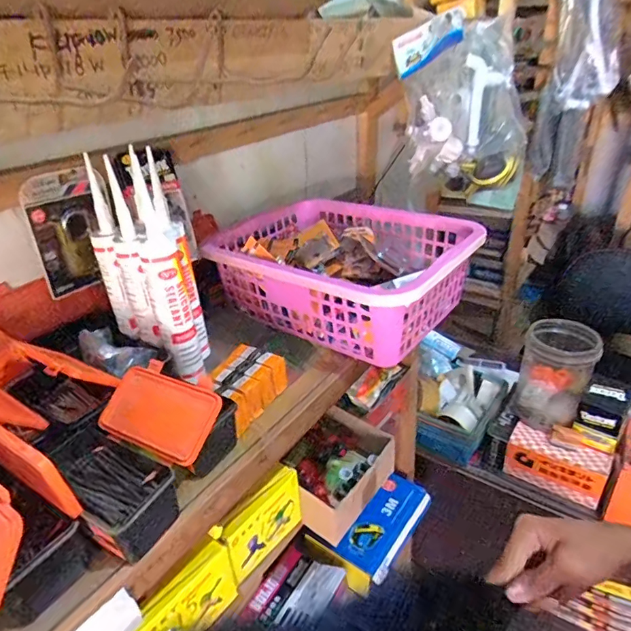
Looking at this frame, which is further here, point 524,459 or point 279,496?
point 524,459

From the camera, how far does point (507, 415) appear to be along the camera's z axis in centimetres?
102.9

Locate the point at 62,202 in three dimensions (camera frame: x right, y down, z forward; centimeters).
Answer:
(-35.9, -16.0, 66.3)

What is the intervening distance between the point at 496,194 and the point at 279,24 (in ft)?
3.608

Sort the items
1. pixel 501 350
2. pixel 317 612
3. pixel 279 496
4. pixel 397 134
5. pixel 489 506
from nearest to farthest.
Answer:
pixel 279 496, pixel 317 612, pixel 489 506, pixel 397 134, pixel 501 350

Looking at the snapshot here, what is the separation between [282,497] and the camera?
27.98 inches

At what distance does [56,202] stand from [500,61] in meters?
0.819

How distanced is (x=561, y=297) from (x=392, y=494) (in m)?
1.558

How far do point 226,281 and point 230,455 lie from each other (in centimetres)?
33.3

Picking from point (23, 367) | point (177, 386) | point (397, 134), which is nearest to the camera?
point (177, 386)

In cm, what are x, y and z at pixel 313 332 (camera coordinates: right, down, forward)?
(-0.3, 2.7, 71.9)

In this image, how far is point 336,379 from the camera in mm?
678

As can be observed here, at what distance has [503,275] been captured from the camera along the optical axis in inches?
69.10

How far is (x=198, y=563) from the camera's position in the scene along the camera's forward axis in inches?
23.43

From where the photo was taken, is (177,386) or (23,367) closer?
(177,386)

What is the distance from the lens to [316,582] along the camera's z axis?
33.99 inches

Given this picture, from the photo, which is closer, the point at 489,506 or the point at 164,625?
the point at 164,625

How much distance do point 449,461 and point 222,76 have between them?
0.908 meters

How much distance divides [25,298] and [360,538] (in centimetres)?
74.1

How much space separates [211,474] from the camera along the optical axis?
1.737 ft

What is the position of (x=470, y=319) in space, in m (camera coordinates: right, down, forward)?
(0.595, 0.017, 1.778)

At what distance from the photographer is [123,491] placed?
0.462 metres

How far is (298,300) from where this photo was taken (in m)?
0.699
